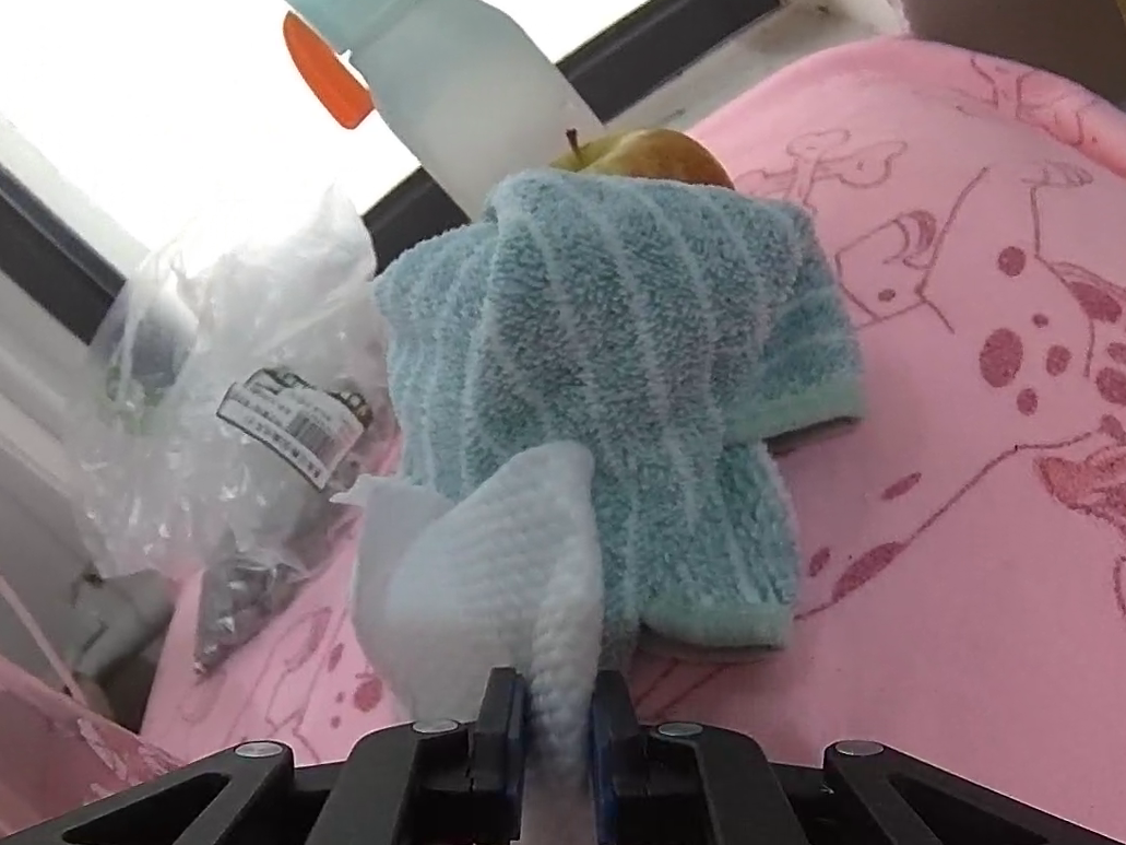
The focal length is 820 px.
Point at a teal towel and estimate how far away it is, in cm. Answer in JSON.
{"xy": [666, 325], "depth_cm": 15.2}
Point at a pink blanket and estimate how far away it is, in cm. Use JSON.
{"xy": [1115, 537], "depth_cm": 12.5}
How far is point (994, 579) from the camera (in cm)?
13.8
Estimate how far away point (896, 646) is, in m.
0.14
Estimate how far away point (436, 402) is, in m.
0.18
